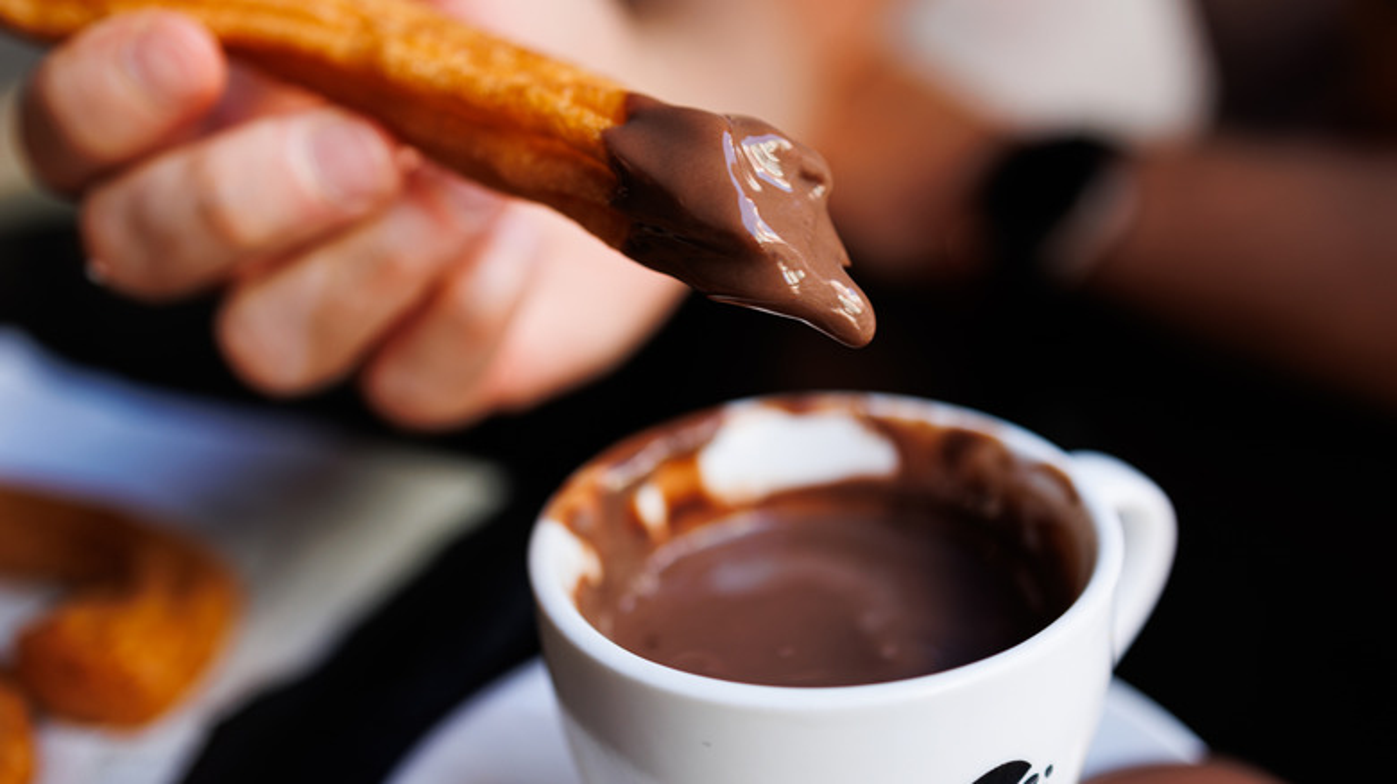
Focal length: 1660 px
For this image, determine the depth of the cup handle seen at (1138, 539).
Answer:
25.3 centimetres
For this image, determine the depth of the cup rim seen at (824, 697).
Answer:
21.1 centimetres
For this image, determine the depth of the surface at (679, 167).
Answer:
21.4 centimetres
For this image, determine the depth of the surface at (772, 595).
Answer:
26.2 centimetres
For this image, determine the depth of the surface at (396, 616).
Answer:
31.6 centimetres
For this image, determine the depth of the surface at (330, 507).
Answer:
35.6 centimetres
